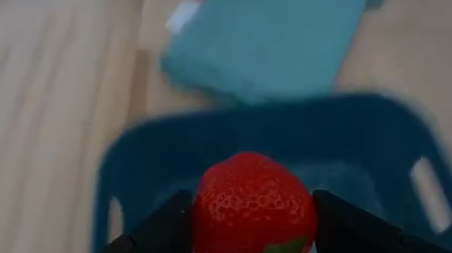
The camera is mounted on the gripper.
If you kept only the pixel columns with index below width / 2, would the open dark-blue tupperware at pixel (357, 147) still be visible?
[A] yes [B] no
[B]

Which object has less sideways clearance from the picture's left border, the open dark-blue tupperware at pixel (357, 147) or the red strawberry at pixel (253, 212)?
[A] the open dark-blue tupperware [B] the red strawberry
[B]

Suppose a depth-based mist overlay is applied to the picture. Which of the open dark-blue tupperware at pixel (357, 147) or the red strawberry at pixel (253, 212) would be hidden more by the mist?
[A] the red strawberry [B] the open dark-blue tupperware
[B]

Which of the red strawberry at pixel (253, 212) or the open dark-blue tupperware at pixel (357, 147) could the wrist camera touch with a longer straight move?
[A] the open dark-blue tupperware [B] the red strawberry
[A]

